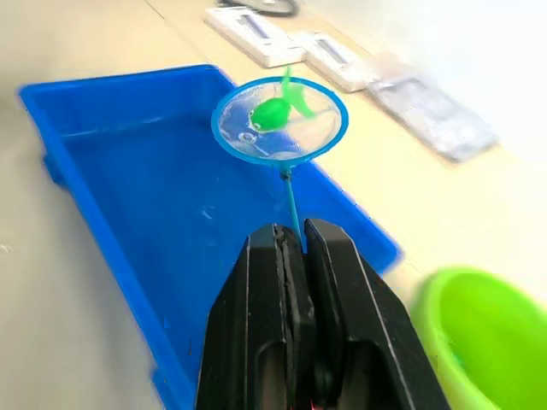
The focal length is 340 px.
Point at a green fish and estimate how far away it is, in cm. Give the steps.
Location: (270, 114)
Endpoints: (250, 112), (302, 91)
Size in the image = sqrt((302 - 250)^2 + (112 - 91)^2) = 56 px
Real size: about 3.2 cm
Depth = focal length * real size / size in the image = 340 * 3.2 / 56 = 19.4 cm
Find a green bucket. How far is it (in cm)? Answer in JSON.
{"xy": [481, 330], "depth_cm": 25.5}
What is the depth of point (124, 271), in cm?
19.7
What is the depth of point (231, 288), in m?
0.065
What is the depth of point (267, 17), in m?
0.678
